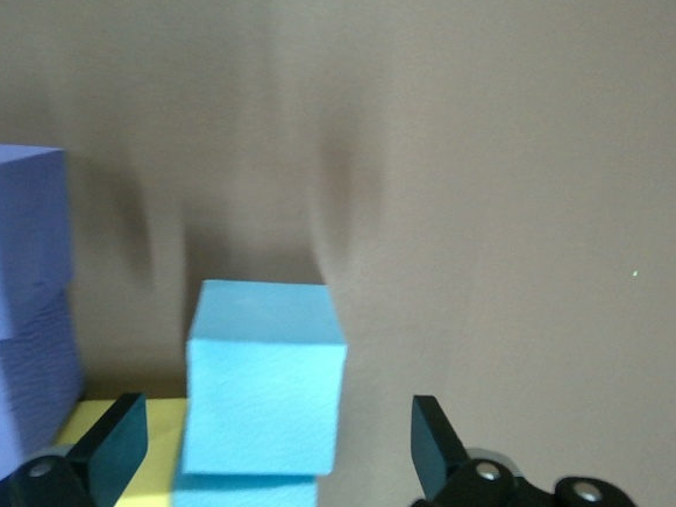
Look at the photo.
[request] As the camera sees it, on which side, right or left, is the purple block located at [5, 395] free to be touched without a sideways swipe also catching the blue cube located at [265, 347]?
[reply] left
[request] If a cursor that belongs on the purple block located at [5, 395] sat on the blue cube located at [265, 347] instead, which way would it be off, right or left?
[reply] right
